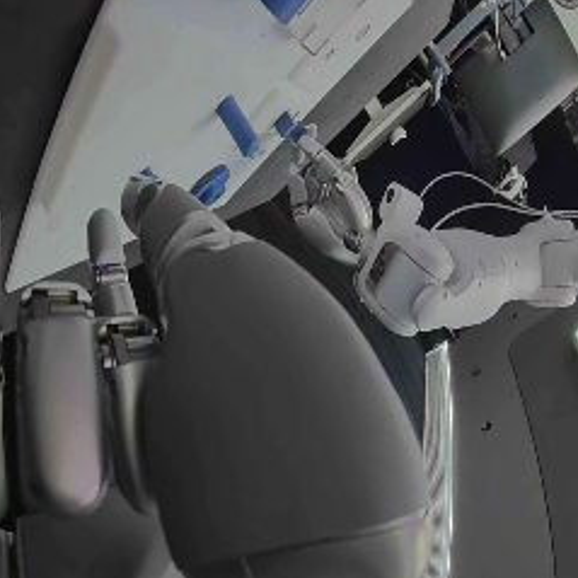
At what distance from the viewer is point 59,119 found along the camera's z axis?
0.124m

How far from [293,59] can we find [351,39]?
0.091 metres

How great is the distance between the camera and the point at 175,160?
0.251 metres

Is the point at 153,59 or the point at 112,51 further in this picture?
the point at 153,59

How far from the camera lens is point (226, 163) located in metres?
0.368

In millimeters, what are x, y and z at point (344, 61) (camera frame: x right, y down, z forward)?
(79, -217, 368)

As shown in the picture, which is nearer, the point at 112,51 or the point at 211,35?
the point at 112,51

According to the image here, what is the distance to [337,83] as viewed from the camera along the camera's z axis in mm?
449

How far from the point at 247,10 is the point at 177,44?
0.052 m

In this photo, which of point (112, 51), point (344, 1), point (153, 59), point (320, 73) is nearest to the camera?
point (112, 51)

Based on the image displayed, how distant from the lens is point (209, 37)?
16.5 centimetres

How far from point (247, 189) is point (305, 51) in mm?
327

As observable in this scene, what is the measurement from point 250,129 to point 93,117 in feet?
0.395

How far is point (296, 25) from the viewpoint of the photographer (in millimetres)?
200

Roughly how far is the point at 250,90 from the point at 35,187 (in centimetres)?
18.7

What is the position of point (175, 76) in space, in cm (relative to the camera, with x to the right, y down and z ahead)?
(-6.1, -10.1, 16.7)

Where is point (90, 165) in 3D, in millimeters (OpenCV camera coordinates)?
(-110, -58, 156)

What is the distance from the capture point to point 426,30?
56.2cm

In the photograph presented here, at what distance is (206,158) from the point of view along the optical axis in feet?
1.010

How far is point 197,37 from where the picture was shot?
15.6cm

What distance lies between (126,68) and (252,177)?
1.441 feet

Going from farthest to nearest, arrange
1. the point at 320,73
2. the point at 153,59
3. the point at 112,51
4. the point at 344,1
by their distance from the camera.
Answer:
the point at 320,73 > the point at 344,1 > the point at 153,59 > the point at 112,51

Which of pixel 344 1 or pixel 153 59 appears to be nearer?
pixel 153 59
